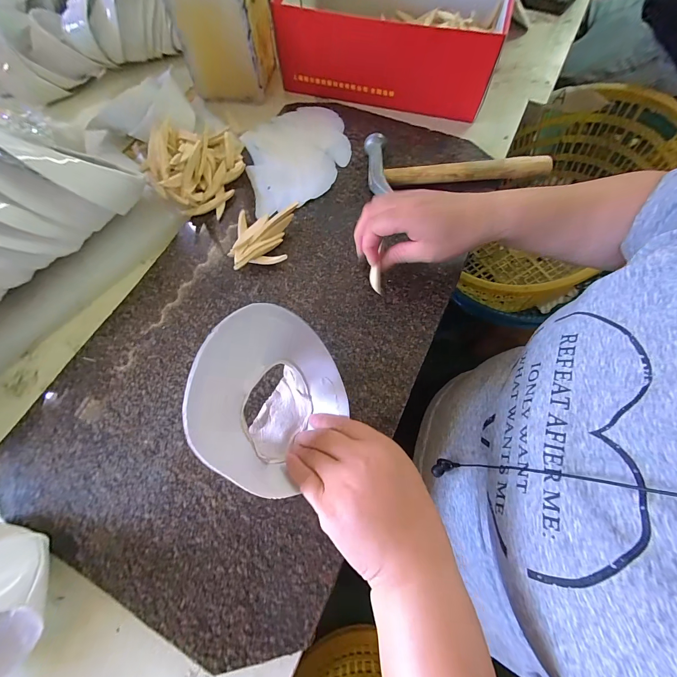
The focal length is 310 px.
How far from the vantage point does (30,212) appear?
0.303 m

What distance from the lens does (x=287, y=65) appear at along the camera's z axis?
49.2 cm

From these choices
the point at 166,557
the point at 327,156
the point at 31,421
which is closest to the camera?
the point at 166,557

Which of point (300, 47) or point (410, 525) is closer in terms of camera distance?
point (410, 525)

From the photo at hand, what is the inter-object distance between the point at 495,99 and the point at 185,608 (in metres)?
0.784

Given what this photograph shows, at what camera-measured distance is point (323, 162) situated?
1.435ft

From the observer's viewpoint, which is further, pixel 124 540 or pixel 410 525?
pixel 124 540

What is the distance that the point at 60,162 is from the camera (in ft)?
1.012

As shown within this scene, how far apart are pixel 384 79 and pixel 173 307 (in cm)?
45.0

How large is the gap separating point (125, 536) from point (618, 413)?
0.388 metres

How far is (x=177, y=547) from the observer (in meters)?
0.270

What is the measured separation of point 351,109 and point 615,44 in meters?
0.953

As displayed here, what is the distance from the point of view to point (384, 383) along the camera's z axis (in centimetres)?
32.1

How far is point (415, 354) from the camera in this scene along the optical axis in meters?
0.333

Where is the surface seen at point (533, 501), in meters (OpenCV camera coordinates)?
(0.126, 0.106, 0.203)

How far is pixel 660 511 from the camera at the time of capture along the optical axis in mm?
153

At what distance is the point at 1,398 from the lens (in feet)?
1.118

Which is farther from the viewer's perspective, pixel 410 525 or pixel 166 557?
pixel 166 557

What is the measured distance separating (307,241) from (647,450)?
0.353m

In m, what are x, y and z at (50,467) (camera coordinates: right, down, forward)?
(-0.273, 0.123, 0.297)

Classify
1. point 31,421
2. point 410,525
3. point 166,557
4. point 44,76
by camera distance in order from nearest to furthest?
1. point 410,525
2. point 166,557
3. point 31,421
4. point 44,76

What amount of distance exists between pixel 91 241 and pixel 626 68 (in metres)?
1.318

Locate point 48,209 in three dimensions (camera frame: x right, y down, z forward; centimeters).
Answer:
(-29.1, -12.9, 31.4)
